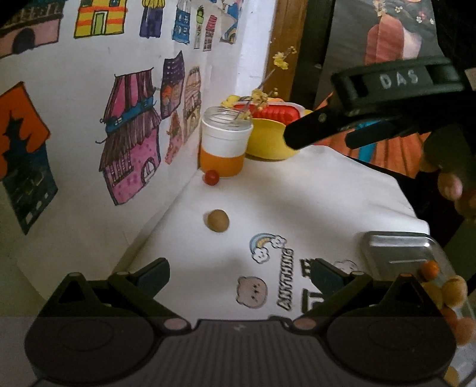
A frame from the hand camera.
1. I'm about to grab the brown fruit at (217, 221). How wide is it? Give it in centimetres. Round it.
3 centimetres
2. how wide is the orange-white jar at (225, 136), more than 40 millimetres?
yep
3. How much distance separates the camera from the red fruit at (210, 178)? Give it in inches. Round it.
14 inches
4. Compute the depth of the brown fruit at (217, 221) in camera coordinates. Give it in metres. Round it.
0.27 metres
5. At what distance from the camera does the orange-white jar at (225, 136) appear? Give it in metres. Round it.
0.33 metres
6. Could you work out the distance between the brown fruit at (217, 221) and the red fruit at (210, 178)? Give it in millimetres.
105 millimetres
